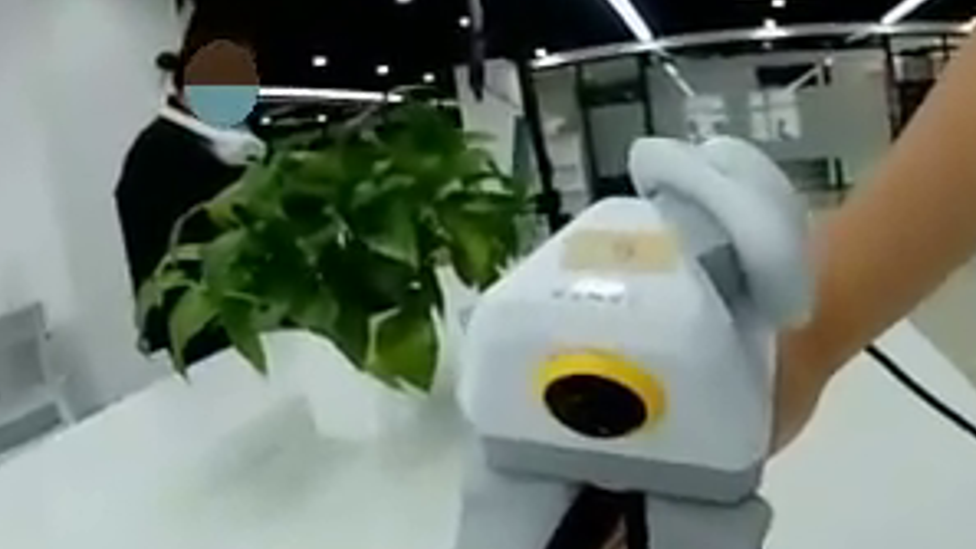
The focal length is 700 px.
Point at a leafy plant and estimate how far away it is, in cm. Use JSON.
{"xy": [330, 241], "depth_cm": 58.3}
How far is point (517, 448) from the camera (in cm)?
17.5
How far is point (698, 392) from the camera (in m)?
0.141
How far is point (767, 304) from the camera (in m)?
0.149
